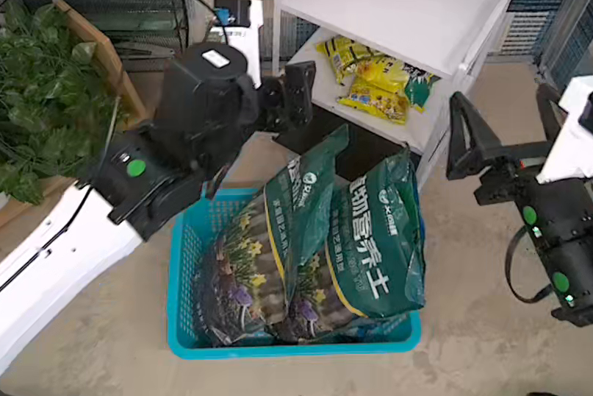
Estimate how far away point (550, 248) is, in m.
0.464
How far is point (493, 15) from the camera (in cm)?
77.7
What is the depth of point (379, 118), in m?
0.894
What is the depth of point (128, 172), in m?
0.459
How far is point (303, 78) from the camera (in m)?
0.574
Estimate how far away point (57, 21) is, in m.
0.893
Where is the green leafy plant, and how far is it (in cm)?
(33, 94), 85.8 cm
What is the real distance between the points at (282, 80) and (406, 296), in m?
0.289
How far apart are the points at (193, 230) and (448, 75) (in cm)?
45.8
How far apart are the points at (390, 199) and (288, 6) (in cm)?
31.8
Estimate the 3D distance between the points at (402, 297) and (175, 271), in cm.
34.6
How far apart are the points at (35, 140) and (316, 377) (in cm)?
55.8
